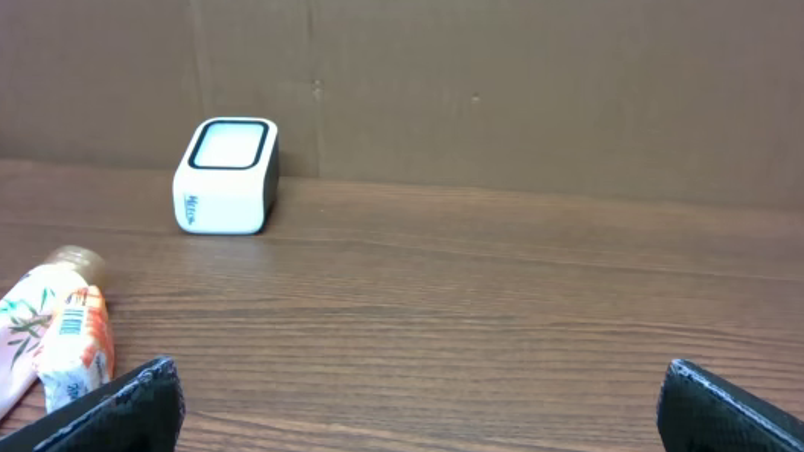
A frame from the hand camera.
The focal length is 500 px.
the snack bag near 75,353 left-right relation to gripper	Left
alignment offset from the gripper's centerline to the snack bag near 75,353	Left by 20 cm; down by 12 cm
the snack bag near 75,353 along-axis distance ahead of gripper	15 cm
